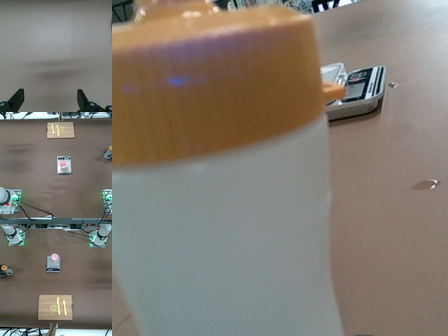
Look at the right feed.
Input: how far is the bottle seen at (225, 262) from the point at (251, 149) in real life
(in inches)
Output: 1.0 inches
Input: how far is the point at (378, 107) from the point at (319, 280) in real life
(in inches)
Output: 17.1 inches
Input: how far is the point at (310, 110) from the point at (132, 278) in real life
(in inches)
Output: 2.1 inches
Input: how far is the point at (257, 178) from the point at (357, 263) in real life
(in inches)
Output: 7.7 inches
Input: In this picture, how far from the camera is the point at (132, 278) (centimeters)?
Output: 10.2 centimeters
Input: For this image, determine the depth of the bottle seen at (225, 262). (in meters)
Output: 0.096 meters
